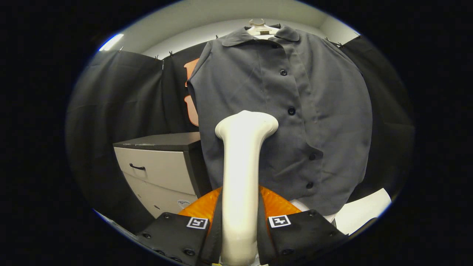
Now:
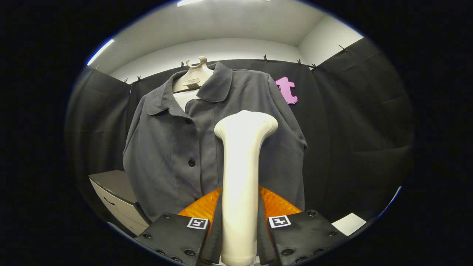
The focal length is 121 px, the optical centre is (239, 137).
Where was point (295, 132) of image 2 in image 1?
[352, 64]
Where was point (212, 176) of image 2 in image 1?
[306, 85]
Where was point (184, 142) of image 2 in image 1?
[275, 60]
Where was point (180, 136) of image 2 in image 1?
[270, 56]
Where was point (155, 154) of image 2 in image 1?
[238, 72]
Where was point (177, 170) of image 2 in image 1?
[270, 80]
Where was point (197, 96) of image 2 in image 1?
[275, 36]
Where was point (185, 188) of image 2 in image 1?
[278, 98]
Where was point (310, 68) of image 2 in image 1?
[338, 46]
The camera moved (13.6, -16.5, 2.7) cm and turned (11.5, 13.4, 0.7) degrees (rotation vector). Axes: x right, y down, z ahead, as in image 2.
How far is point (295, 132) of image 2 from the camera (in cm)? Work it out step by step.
Match in image 1: (352, 64)
Lens distortion: too large to triangulate
Depth by eye ≈ 20.1 cm
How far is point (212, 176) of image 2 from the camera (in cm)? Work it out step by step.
Match in image 1: (306, 85)
Lens distortion: too large to triangulate
Depth by eye ≈ 22.1 cm
